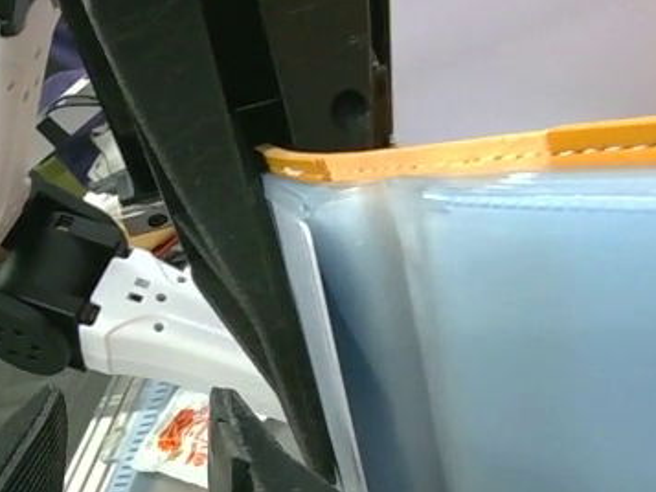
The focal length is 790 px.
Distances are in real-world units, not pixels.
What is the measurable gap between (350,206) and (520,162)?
0.099 feet

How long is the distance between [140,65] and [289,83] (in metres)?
0.030

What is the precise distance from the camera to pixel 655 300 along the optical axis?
0.353ft

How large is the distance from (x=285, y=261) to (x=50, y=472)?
6.9 centimetres

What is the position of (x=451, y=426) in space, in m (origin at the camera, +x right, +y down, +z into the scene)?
(0.020, 0.030, 0.136)

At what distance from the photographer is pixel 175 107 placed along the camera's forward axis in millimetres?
159

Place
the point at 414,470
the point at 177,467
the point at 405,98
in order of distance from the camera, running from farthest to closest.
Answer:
the point at 177,467
the point at 405,98
the point at 414,470

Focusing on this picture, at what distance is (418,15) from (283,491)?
0.575 metres

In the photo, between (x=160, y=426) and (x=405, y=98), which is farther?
(x=160, y=426)

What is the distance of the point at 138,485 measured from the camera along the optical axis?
75.6 centimetres

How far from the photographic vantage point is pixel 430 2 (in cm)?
62.1

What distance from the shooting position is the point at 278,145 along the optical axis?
0.171m

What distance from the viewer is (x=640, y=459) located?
4.71 inches

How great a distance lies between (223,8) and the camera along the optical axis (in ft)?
0.523

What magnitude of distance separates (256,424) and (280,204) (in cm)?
5.3

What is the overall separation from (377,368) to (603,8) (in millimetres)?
518

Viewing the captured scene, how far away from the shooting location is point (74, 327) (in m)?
0.418

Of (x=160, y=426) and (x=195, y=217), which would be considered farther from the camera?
(x=160, y=426)

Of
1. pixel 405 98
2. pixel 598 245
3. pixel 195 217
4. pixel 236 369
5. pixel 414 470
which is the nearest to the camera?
pixel 598 245

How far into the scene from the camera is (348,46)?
162mm

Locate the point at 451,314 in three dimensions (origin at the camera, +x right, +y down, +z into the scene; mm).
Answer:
(18, 11, 128)

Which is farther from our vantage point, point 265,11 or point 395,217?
point 265,11

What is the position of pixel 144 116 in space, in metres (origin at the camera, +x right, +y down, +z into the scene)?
(-0.038, -0.027, 0.160)
